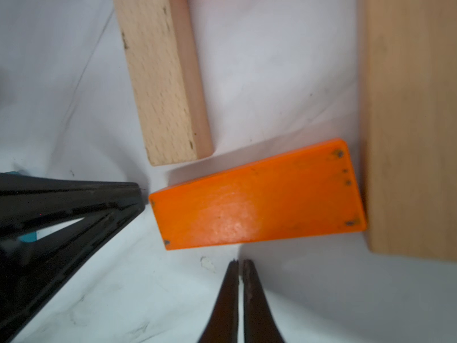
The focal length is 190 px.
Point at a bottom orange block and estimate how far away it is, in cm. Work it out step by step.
Pixel: (256, 199)
Endpoints: (246, 164), (266, 240)
Size in the image = sqrt((266 - 246)^2 + (240 - 164)^2) = 79 px
True size ≈ 3.0 cm
Depth = focal length * true size / size in the image = 190 * 3.0 / 79 = 7.2 cm
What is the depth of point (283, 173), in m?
0.07
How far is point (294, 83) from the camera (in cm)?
7.4
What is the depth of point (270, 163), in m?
0.07
